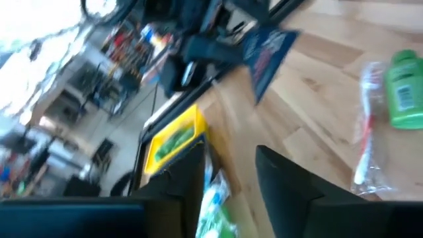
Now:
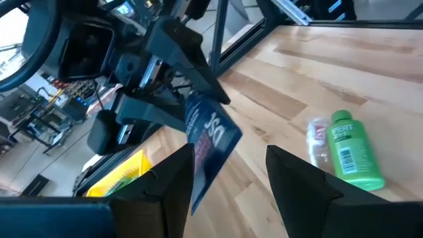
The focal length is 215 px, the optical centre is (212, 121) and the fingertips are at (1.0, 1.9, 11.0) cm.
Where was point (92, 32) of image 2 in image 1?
out of view
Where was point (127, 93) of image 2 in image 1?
[191, 34]
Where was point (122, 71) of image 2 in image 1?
[187, 16]
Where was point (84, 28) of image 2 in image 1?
out of view
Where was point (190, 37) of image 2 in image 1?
out of view
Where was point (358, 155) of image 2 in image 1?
[418, 91]
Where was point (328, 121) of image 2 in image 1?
[387, 64]
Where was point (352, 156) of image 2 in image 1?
[412, 93]
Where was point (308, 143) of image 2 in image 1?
[361, 86]
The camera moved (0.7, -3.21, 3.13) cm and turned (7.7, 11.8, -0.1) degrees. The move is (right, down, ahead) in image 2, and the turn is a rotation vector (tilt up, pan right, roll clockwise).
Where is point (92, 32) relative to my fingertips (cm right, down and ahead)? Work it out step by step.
In image 1: out of view, so can't triangulate
Depth ≈ 16.2 cm
Right of the camera = (x - centre x) × depth / focal length = (92 - 212) × 16.2 / 215 = -9.0 cm
Down from the camera = (y - centre y) × depth / focal length = (32 - 121) × 16.2 / 215 = -6.7 cm
Offset = (right, down, depth) - fingertips = (-9.0, -6.7, 16.2) - (1.0, 1.9, 11.0) = (-10.0, -8.6, 5.2) cm
Would closing now pinch that exact spot? no
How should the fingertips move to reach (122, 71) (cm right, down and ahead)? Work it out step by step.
In image 1: (187, 16)
Lens distortion: small
Corrected for the turn = (187, 16) rotated by (-7.7, -11.8, 0.1) degrees = (143, 46)
Parallax in y = 46 - 71 = -25 px
Pixels from centre = 46 - 121 = -75 px
Depth = (focal length × move down - pixels from centre × move ahead) / parallax = (215 × (-3.21) - (-75) × 3.13) / (-25) = (-690.15 - (-234.75)) / (-25) = -455.4 / (-25) = 18.2 cm
Right of the camera = (x - centre x) × depth / focal length = (122 - 212) × 18.2 / 215 = -7.6 cm
Down from the camera = (y - centre y) × depth / focal length = (71 - 121) × 18.2 / 215 = -4.2 cm
Offset = (right, down, depth) - fingertips = (-7.6, -4.2, 18.2) - (1.0, 1.9, 11.0) = (-8.6, -6.1, 7.2) cm
Would closing now pinch that exact spot? no
